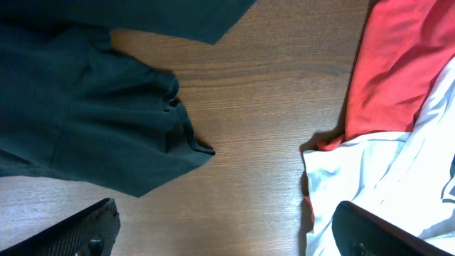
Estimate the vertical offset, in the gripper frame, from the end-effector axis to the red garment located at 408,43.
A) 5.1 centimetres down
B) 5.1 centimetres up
B
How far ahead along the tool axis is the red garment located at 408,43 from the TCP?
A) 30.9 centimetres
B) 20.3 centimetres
B
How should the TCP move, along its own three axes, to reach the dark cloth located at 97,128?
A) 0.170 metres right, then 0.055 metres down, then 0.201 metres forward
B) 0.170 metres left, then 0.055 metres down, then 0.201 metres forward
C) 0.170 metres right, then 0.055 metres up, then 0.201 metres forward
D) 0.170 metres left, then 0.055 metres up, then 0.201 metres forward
B
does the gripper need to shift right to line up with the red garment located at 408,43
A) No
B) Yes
B
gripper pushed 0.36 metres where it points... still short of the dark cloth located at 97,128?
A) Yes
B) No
B
